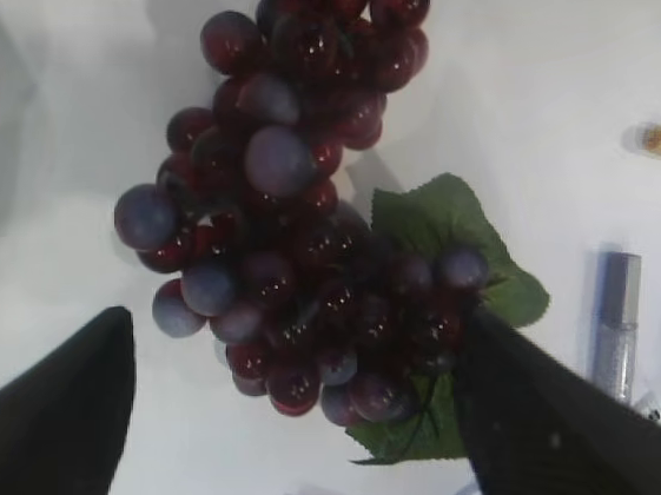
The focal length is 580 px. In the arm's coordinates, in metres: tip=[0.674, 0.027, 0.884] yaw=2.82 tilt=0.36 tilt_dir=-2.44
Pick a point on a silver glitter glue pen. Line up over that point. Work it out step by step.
Silver glitter glue pen: at (612, 364)
Going straight down, the gripper lands at: (258, 285)
Offset right in the image ~ 0.165 m
Offset up in the image ~ -0.053 m
Image right, in the arm's axes = (cos(yaw), sin(yaw)) = (cos(2.82), sin(2.82)) = (-0.949, 0.316)
Image up, in the arm's axes = (-sin(yaw), cos(yaw)) = (-0.316, -0.949)
Move = offset right * image right + offset up * image up = 0.165 * (-0.949, 0.316) + (-0.053) * (-0.316, -0.949) = (-0.140, 0.102) m
New position = tip + move = (0.674, 0.027) + (-0.140, 0.102) = (0.534, 0.129) m
Distance to move = sqrt((-0.140)**2 + 0.102**2) = 0.173 m
Lined up before moving (within 0.02 m)? 0.173 >= 0.02, so no
